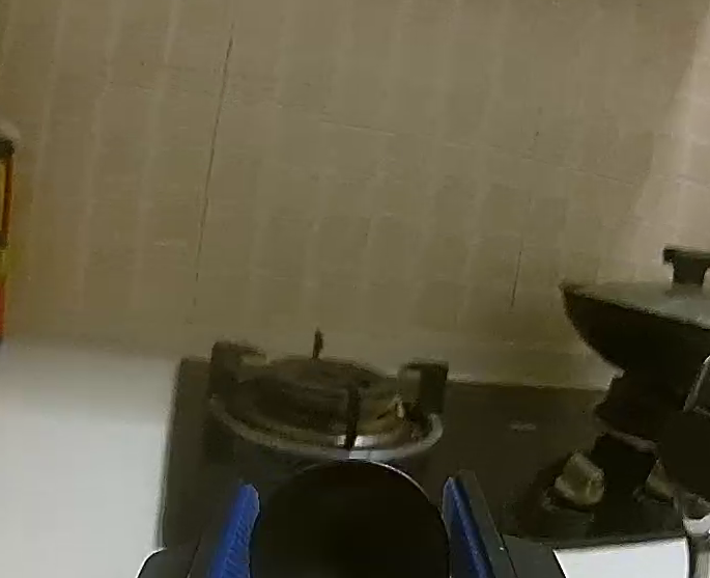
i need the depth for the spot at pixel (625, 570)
Roughly 14.7 in from the viewpoint.

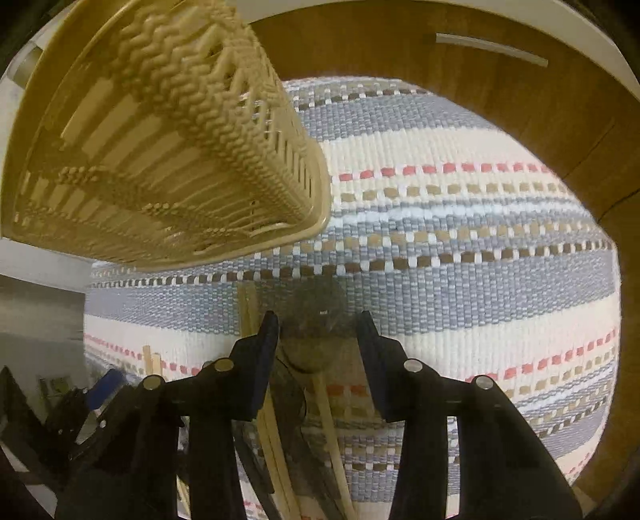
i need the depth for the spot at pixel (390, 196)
Roughly 5.3 in from the viewpoint.

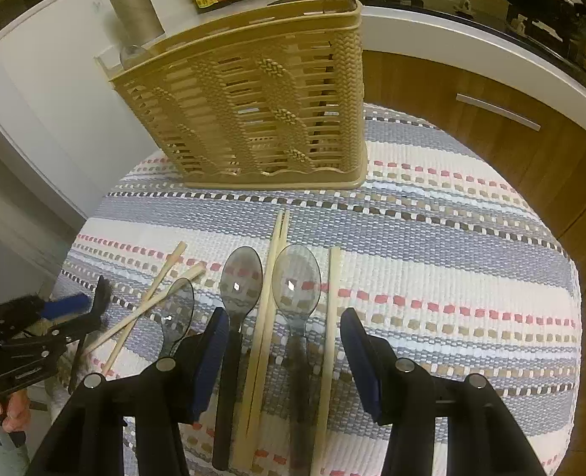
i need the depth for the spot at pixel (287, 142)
Roughly 7.2 in from the viewpoint.

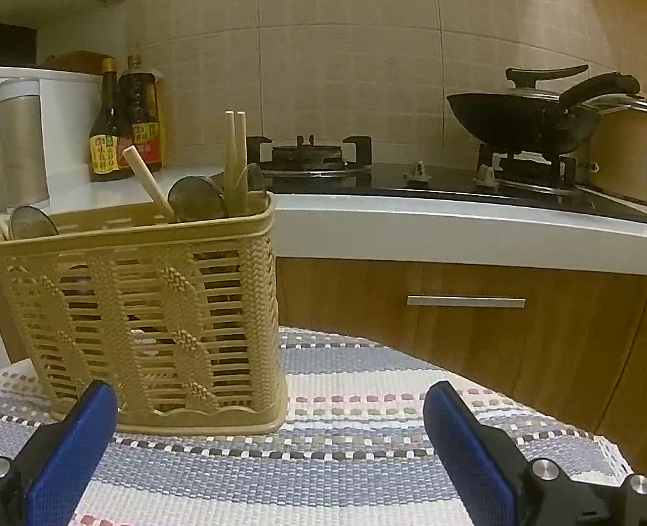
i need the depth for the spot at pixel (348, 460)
Roughly 8.7 in from the viewpoint.

